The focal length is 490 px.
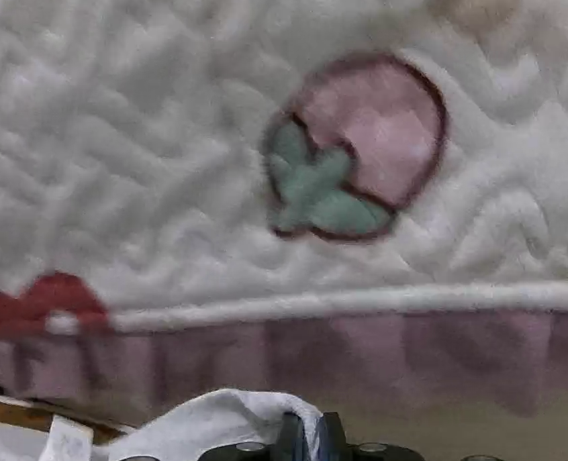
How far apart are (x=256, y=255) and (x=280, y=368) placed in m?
0.053

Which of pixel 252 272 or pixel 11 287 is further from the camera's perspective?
pixel 11 287

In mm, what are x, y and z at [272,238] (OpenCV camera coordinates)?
(-4, 3, 190)

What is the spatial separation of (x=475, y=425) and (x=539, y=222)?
3.82 inches

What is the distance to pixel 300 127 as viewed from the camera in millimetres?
169

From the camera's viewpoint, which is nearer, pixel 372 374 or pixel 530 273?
pixel 530 273

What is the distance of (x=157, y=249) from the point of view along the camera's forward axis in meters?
0.209

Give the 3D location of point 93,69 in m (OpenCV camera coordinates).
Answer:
(-0.074, -0.065, 0.178)

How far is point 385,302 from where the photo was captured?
0.594 ft

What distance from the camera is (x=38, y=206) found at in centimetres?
21.7

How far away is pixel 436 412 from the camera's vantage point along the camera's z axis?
195mm

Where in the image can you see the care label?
(64, 444)

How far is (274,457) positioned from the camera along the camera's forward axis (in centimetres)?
9.7

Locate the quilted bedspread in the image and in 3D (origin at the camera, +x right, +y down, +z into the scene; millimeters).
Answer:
(113, 115), at (-67, -47, 185)

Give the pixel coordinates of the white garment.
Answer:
(211, 423)

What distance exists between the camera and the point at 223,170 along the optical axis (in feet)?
0.604

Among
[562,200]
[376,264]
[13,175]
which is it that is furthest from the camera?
[13,175]

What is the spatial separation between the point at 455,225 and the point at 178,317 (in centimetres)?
12.6

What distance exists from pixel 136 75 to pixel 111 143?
31mm

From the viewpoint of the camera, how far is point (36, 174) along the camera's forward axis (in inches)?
8.22
